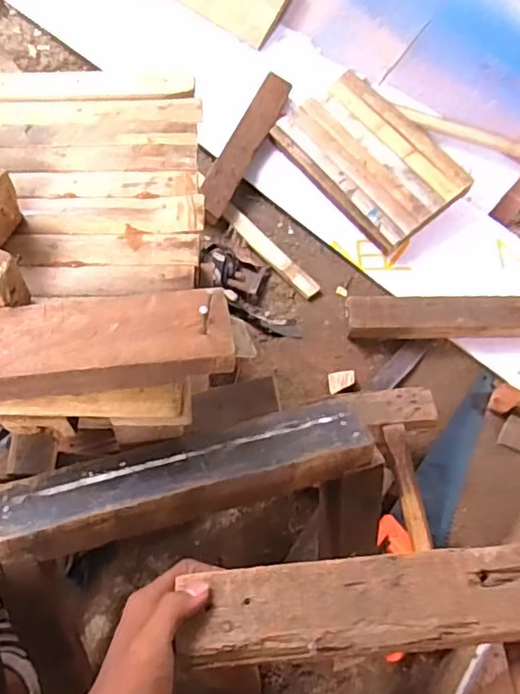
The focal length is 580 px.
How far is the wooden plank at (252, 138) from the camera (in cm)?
104.6
